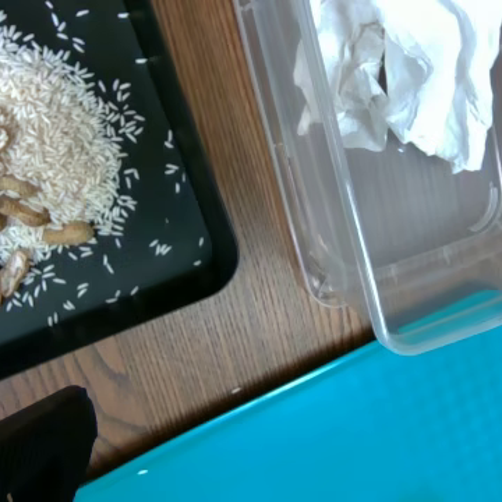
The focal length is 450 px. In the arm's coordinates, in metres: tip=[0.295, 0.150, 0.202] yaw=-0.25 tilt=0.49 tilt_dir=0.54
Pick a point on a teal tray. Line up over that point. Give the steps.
Teal tray: pixel (395, 427)
Spot straight below the gripper: (195, 267)
Gap right in the image ≈ 0.150 m
Gap up in the image ≈ -0.132 m
Image right, in the arm's axes = (cos(yaw), sin(yaw)) = (cos(-0.25), sin(-0.25)) = (0.969, -0.247)
Image up, in the arm's axes = (-sin(yaw), cos(yaw)) = (0.247, 0.969)
Move = gap right × image right + gap up × image up = 0.150 × (0.969, -0.247) + (-0.132) × (0.247, 0.969) = (0.113, -0.165) m
Goal = tip + move = (0.295, 0.150) + (0.113, -0.165) = (0.408, -0.015) m
Length of the move = √(0.113² + (-0.165)²) = 0.200 m
Lined up before the move (within 0.02 m)? 0.200 ≥ 0.02, so no
